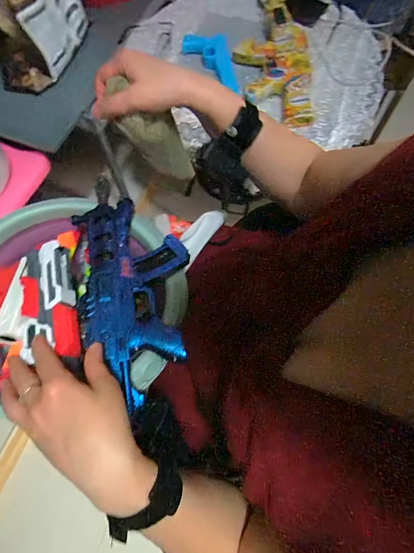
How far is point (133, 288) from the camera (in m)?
0.389
